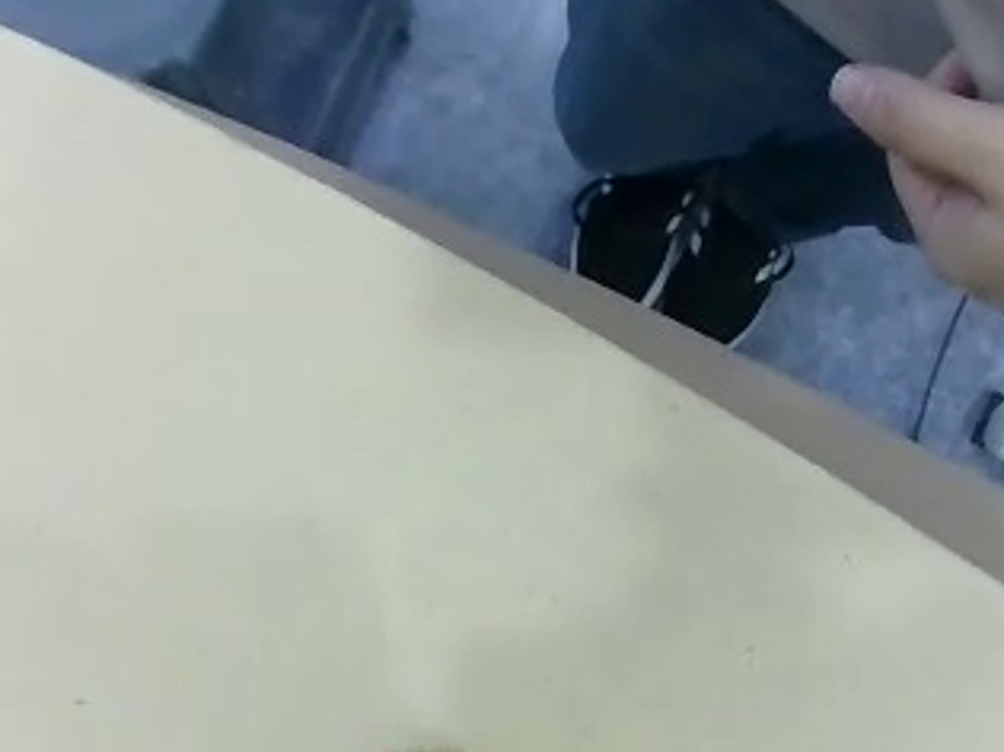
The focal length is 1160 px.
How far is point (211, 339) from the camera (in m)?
0.148
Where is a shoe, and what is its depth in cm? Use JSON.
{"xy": [654, 237], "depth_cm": 97.0}
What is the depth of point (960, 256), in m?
0.275
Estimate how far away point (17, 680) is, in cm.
15.6
